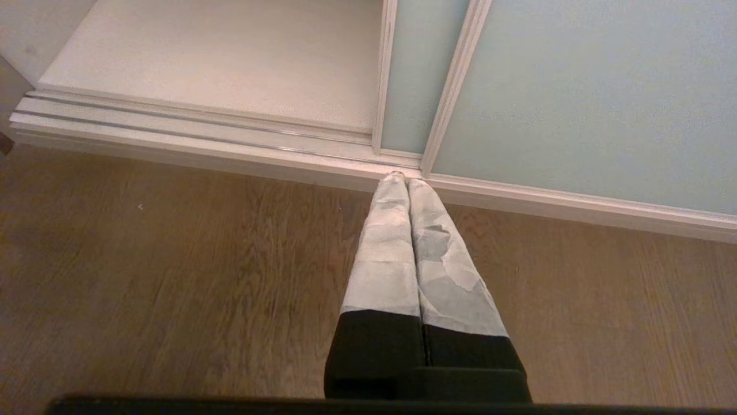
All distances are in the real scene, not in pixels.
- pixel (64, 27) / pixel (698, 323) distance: 146.5 cm
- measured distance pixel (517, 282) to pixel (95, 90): 95.1 cm
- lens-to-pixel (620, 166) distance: 63.2 cm
